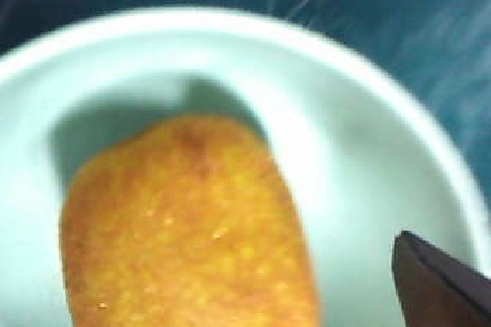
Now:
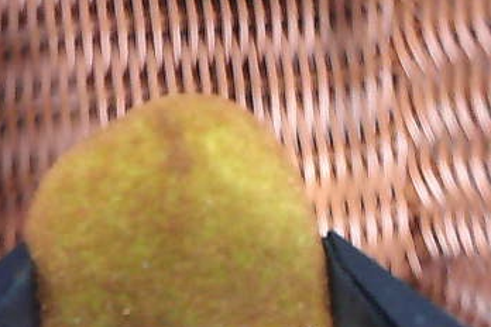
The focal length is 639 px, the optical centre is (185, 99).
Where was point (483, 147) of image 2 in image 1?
out of view
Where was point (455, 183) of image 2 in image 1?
out of view
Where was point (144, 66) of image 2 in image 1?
out of view
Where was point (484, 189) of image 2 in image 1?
out of view
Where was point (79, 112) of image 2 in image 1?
out of view
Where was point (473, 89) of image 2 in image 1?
out of view
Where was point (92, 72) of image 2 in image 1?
out of view
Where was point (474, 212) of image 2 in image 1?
out of view
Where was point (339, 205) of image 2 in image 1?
out of view
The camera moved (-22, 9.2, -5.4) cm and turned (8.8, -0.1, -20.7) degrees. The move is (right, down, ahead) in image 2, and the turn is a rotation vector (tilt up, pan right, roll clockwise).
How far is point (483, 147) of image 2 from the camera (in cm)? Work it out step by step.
Match in image 1: out of view, so can't triangulate
Estimated depth ~ 17.8 cm
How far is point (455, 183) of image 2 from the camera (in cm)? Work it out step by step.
Match in image 1: out of view, so can't triangulate
Estimated depth ~ 18.7 cm
